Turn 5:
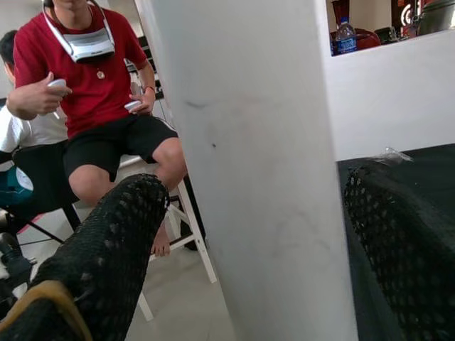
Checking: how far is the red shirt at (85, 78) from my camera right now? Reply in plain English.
The camera's distance to the red shirt at (85, 78) comes out to 99.9 cm.
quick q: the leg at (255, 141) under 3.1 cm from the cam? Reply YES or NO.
NO
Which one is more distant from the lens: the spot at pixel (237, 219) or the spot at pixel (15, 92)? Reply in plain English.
Between the spot at pixel (237, 219) and the spot at pixel (15, 92), the greater distance from the camera belongs to the spot at pixel (15, 92).
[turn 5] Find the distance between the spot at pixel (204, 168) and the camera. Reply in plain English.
Along the camera's viewing axis, the spot at pixel (204, 168) is 7.8 cm out.
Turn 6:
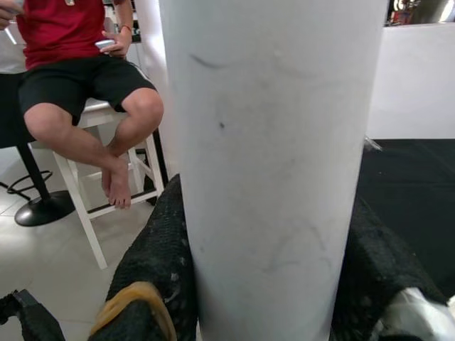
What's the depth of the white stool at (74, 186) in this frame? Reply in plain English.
From where the picture was taken, the white stool at (74, 186) is about 102.7 cm away.
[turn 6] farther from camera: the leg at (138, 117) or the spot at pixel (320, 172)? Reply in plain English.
Of the leg at (138, 117) and the spot at pixel (320, 172), the one farther from the camera is the leg at (138, 117).
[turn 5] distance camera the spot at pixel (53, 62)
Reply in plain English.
The z-distance from the camera to the spot at pixel (53, 62) is 96.3 cm.
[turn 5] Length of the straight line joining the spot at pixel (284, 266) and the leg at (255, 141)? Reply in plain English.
Measured point to point, the spot at pixel (284, 266) and the leg at (255, 141) are 3.5 cm apart.
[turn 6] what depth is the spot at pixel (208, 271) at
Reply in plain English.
The distance between the lens and the spot at pixel (208, 271) is 5.8 cm.
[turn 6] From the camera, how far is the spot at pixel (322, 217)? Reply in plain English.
The range from the camera to the spot at pixel (322, 217) is 5.2 cm.
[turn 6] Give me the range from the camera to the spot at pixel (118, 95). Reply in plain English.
Judging by eye, the spot at pixel (118, 95) is 94.6 cm from the camera.
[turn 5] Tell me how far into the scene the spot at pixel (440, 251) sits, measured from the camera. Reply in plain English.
The spot at pixel (440, 251) appears at a camera distance of 5.8 cm.
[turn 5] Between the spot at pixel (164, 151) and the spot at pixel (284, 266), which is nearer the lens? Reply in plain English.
Measured from the camera, the closer of the spot at pixel (284, 266) and the spot at pixel (164, 151) is the spot at pixel (284, 266).
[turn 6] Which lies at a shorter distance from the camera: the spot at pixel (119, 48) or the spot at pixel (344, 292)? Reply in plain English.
Of the spot at pixel (119, 48) and the spot at pixel (344, 292), the shallower in depth is the spot at pixel (344, 292).
